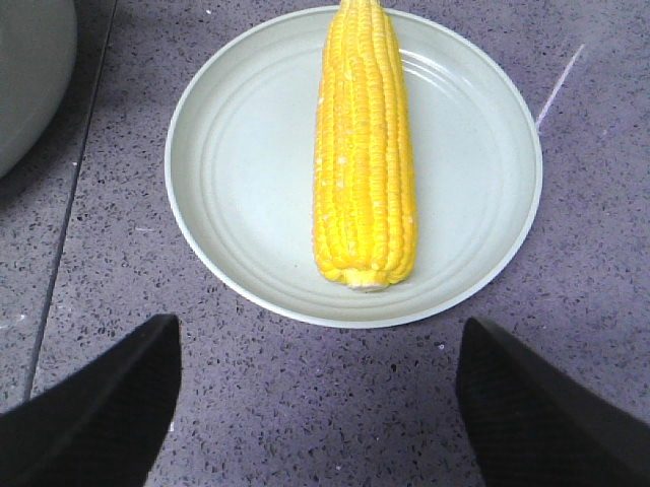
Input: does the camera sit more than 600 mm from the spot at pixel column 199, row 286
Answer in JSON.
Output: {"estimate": false}
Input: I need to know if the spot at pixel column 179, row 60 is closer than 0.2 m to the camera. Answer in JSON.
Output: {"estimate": false}
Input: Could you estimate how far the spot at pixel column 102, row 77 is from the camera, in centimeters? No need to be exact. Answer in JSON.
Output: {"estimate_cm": 31}
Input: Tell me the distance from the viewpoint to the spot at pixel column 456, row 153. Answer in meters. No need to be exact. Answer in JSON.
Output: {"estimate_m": 0.29}
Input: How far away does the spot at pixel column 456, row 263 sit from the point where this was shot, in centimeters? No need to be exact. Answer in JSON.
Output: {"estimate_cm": 26}
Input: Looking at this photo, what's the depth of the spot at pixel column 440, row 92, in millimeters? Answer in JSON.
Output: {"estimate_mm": 301}
